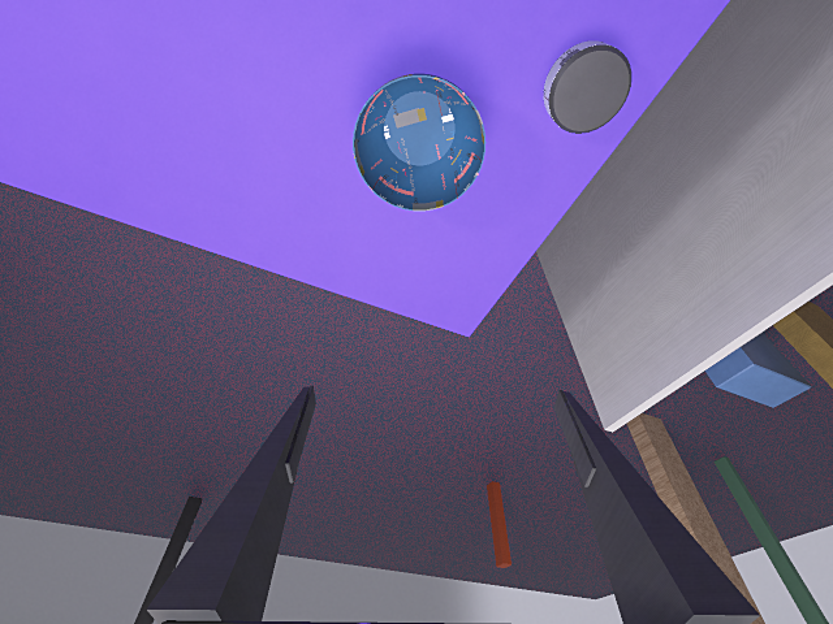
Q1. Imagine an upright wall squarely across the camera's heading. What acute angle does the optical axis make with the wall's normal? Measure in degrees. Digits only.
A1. 48

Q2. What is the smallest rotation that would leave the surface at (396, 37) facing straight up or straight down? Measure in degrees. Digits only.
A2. 0

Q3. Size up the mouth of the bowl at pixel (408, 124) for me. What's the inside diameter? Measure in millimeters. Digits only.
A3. 140

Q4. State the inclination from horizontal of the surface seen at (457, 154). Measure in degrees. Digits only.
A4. 56

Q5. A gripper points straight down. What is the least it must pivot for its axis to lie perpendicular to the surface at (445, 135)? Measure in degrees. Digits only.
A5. 1

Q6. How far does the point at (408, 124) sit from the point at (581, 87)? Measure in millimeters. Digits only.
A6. 192

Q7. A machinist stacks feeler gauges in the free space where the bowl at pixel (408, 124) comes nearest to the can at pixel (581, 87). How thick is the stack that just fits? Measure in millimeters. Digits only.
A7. 79

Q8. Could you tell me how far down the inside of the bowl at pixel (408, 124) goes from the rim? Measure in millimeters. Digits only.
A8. 66

